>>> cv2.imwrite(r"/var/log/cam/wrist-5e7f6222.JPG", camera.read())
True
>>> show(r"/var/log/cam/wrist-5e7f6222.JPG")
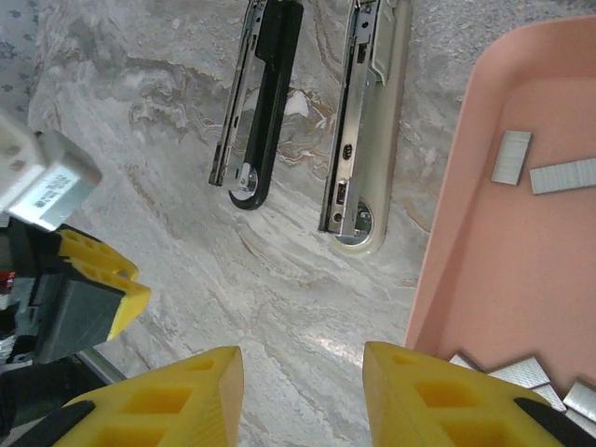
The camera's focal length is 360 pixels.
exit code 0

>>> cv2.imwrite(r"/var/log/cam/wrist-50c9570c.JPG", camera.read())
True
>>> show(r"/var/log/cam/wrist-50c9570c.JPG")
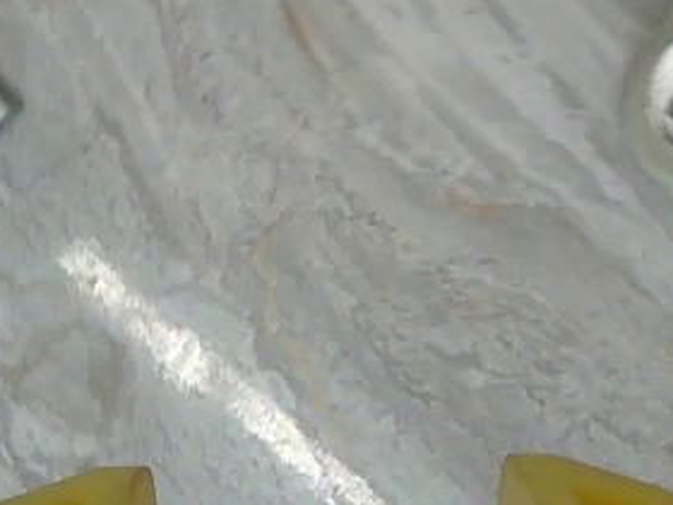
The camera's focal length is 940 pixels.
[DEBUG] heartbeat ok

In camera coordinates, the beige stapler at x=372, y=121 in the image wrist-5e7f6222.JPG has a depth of 0.208 m.
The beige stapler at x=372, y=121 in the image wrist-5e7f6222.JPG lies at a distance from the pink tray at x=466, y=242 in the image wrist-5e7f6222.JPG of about 0.084 m.
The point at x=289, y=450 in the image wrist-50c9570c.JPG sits 0.236 m from the camera.
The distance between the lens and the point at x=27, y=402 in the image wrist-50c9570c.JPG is 0.256 m.
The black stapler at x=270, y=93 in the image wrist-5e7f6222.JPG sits 0.262 m from the camera.
